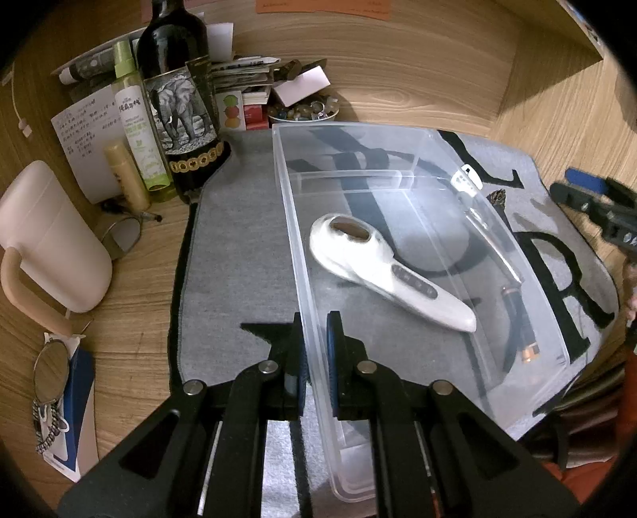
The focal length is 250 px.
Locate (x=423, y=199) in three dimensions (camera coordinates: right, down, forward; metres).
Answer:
(0.115, -0.065, 0.248)

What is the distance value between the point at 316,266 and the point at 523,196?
1.276 feet

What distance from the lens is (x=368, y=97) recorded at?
365 mm

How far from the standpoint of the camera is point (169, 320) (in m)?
0.178

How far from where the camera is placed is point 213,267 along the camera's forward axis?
7.85 inches

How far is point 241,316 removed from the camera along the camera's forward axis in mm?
176

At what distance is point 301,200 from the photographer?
0.248 meters

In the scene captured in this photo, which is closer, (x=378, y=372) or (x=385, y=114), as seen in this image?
(x=378, y=372)

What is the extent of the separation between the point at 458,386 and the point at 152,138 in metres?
0.373

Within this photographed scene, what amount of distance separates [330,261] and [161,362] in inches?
6.25

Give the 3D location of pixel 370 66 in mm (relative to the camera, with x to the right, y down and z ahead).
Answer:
(87, -325, 316)

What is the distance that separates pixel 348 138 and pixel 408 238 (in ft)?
0.372

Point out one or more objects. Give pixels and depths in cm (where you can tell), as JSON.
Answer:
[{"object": "clear plastic bin", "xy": [491, 285]}, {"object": "grey mat", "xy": [239, 246], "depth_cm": 21.2}]

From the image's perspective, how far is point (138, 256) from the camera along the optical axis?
0.215 m

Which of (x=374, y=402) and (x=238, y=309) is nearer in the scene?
(x=374, y=402)

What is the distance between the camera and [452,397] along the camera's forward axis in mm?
59

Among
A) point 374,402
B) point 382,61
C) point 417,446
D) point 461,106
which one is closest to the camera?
point 417,446

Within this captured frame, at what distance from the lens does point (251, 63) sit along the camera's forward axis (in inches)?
8.41
